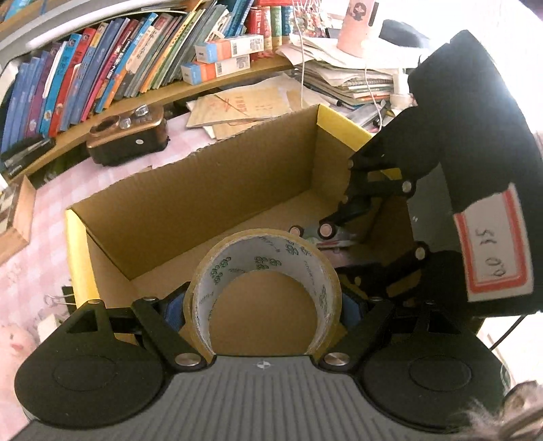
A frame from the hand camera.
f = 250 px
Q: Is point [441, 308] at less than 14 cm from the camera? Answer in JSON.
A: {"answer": true}
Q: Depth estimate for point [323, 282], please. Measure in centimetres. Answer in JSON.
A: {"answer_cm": 13.1}
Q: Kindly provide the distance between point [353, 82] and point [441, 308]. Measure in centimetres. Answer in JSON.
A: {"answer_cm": 47.1}
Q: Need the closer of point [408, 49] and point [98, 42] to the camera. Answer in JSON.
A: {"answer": "point [98, 42]"}
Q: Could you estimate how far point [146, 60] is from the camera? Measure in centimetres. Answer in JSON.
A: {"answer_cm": 39.8}
